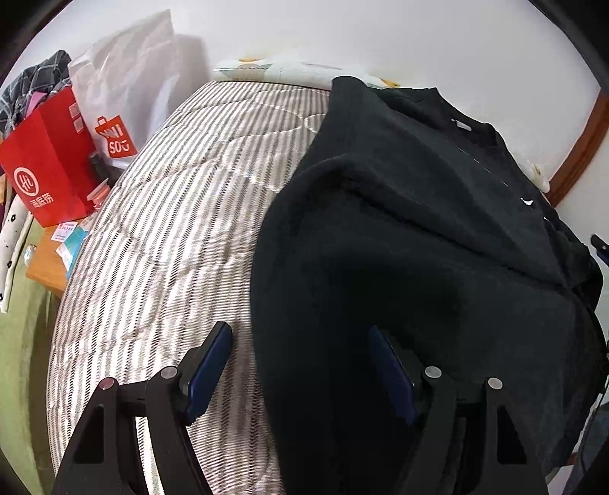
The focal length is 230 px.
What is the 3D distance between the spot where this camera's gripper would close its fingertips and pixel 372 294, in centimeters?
4.5

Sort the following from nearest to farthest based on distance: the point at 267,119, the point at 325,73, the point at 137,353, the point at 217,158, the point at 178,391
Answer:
the point at 178,391
the point at 137,353
the point at 217,158
the point at 267,119
the point at 325,73

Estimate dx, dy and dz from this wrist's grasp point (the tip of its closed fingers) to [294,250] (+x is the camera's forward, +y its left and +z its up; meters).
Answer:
(0.008, 0.004, 0.042)

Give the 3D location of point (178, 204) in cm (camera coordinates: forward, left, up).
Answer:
(15.7, 9.3, 4.5)

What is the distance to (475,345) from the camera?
122mm

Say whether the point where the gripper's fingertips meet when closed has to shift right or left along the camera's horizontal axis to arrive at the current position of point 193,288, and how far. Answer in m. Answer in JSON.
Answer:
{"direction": "left", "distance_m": 0.064}

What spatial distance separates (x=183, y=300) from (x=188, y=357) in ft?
0.164

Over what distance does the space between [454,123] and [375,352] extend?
0.415m

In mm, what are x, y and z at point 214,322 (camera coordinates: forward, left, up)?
(121, 48, -33)

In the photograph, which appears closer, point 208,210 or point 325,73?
point 208,210

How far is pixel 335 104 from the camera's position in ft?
0.689

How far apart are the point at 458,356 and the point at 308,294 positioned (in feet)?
0.356

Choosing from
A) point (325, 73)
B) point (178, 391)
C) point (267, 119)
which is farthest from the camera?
point (325, 73)

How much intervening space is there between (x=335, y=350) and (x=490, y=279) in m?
0.142

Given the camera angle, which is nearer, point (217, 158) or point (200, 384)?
point (200, 384)

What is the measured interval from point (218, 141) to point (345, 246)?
0.168 m

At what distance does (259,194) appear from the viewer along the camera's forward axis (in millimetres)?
171

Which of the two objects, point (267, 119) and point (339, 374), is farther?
point (267, 119)

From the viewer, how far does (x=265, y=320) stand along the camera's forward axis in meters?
0.119

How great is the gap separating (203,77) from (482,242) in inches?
19.50

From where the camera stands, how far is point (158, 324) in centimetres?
11.4

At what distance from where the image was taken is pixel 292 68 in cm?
27.8

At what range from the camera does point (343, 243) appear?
0.145m

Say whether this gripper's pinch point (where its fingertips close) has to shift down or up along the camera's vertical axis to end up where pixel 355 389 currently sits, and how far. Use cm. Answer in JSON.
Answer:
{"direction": "down", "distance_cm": 3.1}

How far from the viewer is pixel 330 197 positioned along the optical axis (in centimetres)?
16.1

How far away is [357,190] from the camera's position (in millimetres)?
163

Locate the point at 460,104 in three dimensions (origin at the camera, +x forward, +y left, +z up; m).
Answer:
(0.312, -0.327, 0.325)
